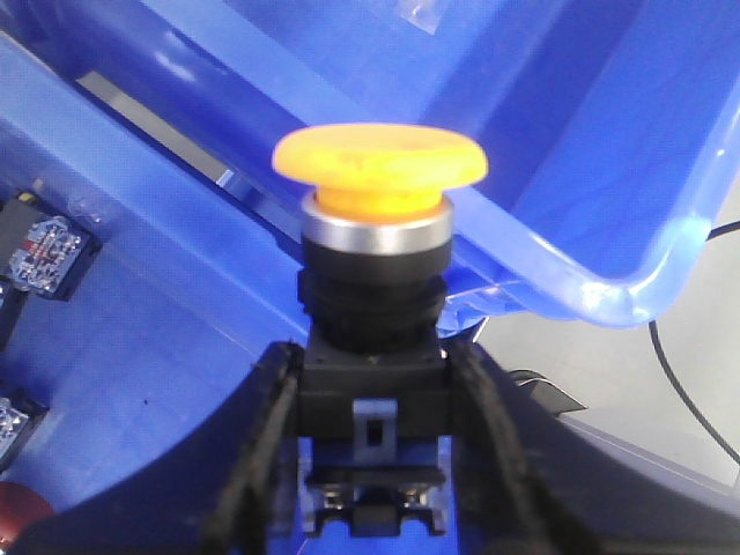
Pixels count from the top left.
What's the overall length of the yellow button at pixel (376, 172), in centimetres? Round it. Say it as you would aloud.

Four centimetres

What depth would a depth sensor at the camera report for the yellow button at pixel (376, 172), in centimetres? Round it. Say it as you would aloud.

Ten centimetres

